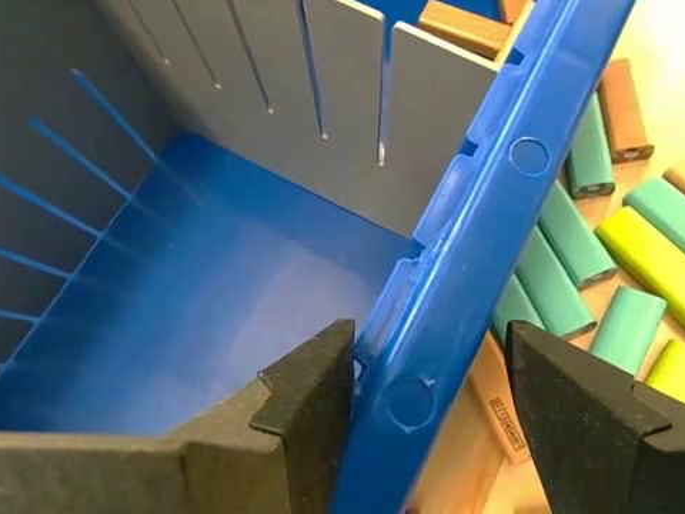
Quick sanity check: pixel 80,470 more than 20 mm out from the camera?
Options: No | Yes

Yes

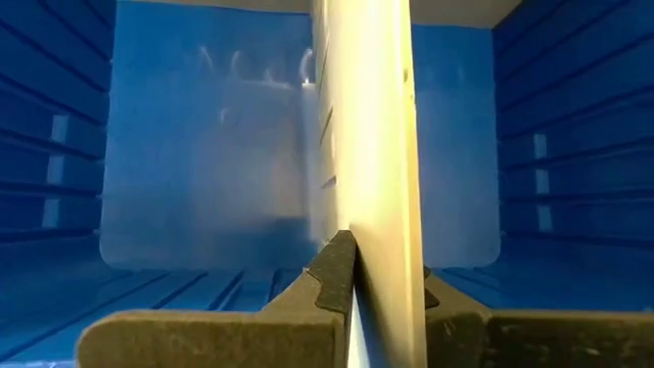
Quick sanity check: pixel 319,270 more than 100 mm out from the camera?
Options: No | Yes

No

